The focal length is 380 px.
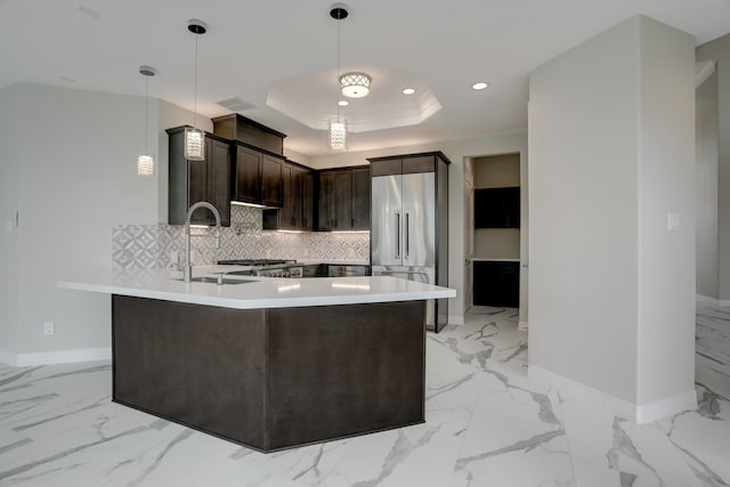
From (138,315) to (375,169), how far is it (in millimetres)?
3488

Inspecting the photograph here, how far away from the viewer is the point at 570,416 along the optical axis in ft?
8.28

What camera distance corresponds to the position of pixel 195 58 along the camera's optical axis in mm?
3174

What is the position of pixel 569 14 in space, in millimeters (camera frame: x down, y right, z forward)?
(-1511, 1349, 2520)

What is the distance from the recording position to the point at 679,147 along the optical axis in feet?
8.66

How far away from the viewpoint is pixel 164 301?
2.45 m

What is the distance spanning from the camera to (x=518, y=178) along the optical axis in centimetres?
686

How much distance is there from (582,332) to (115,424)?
10.6ft

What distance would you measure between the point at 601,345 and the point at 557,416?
62 centimetres

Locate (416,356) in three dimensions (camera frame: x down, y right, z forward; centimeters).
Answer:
(71, 33, 240)

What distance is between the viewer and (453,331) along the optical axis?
198 inches

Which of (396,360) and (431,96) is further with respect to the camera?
(431,96)

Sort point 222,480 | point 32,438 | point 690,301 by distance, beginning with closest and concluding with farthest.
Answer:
point 222,480 < point 32,438 < point 690,301

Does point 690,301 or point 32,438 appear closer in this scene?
point 32,438

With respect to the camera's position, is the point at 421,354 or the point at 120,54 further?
the point at 120,54

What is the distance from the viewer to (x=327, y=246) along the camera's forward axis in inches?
252

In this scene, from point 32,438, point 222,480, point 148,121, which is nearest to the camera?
point 222,480

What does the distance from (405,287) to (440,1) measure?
1.81m

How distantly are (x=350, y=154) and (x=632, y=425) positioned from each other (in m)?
5.09

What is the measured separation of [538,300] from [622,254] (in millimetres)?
826

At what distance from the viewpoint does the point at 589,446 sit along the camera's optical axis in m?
2.14

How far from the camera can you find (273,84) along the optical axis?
4055mm

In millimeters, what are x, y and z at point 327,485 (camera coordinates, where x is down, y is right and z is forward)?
(1131, -173, 1788)
